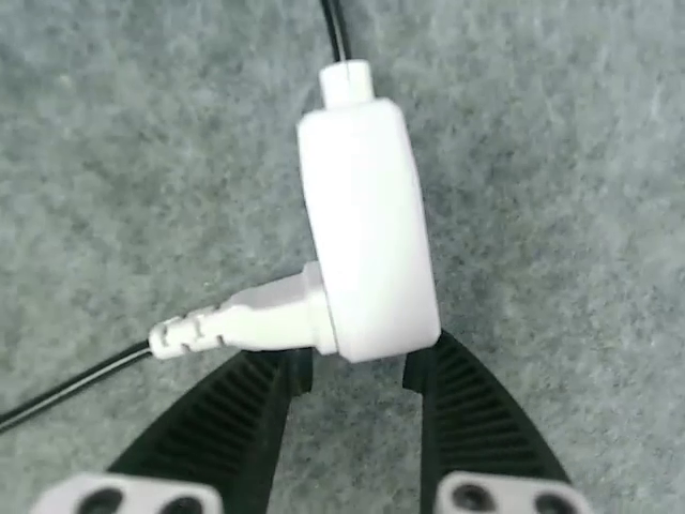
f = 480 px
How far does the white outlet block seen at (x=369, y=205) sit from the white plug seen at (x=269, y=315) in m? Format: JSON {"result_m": 0.031}
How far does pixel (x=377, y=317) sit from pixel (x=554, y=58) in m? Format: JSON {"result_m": 0.084}
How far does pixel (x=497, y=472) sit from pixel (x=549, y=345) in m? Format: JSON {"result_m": 0.077}
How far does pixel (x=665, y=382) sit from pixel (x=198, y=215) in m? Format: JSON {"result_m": 0.166}
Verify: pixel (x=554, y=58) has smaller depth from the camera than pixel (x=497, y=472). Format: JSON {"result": false}
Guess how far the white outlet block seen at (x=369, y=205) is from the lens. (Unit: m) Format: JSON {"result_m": 0.089}
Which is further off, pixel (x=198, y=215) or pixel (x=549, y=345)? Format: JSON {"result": "pixel (x=549, y=345)"}
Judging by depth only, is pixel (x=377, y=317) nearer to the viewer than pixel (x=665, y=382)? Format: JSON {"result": true}
